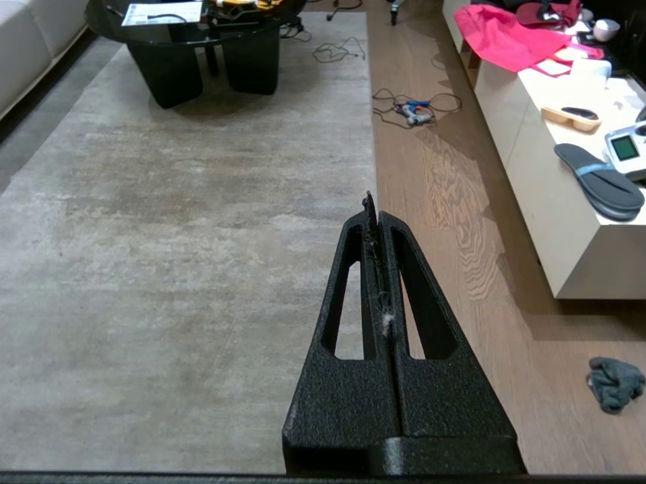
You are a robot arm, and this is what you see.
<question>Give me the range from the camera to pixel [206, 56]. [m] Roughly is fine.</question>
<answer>Depth: 2.2 meters.</answer>
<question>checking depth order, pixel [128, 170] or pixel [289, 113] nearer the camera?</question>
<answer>That's pixel [128, 170].</answer>
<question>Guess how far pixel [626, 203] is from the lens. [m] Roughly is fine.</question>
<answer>It's 1.0 meters away.</answer>
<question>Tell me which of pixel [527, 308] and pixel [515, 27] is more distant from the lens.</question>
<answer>pixel [515, 27]</answer>
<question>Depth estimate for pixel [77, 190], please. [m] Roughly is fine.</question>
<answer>Estimated at 1.7 meters.</answer>
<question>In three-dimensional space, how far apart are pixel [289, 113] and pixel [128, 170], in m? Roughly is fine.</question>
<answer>Approximately 0.7 meters.</answer>
